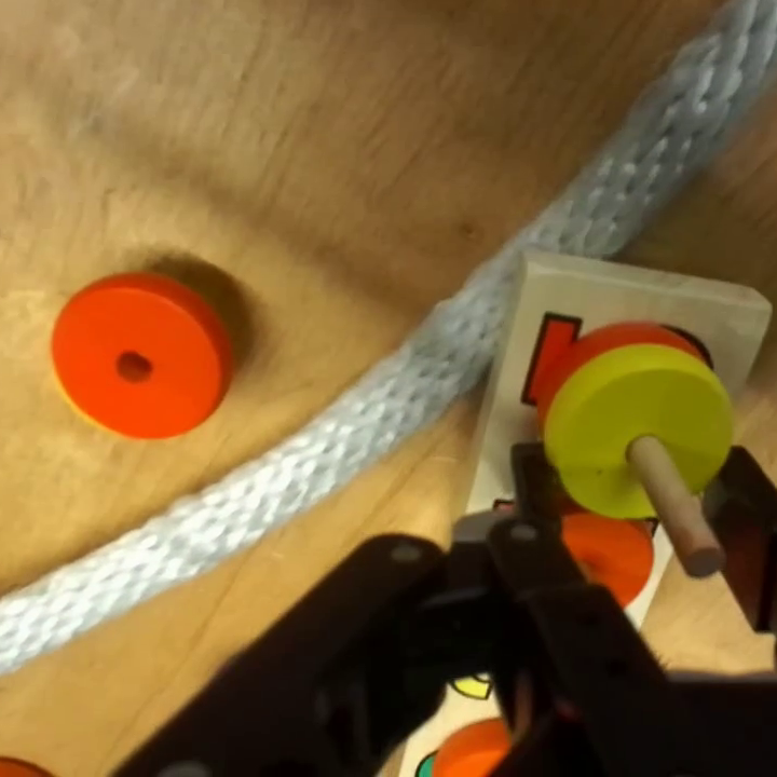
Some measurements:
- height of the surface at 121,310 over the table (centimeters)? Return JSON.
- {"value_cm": 2}
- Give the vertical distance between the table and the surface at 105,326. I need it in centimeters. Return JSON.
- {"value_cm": 2}
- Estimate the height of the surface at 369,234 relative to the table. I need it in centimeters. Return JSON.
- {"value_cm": 0}
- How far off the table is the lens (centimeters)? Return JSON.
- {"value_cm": 17}
